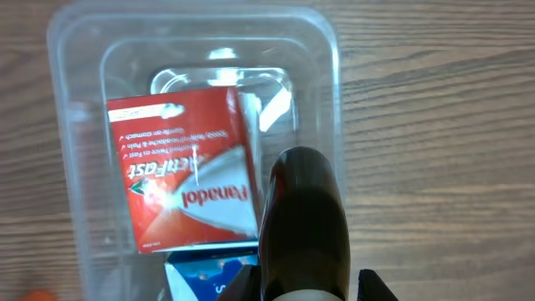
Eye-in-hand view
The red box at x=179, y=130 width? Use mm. 72
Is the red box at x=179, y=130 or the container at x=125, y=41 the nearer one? red box
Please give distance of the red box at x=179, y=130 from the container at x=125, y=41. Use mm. 112
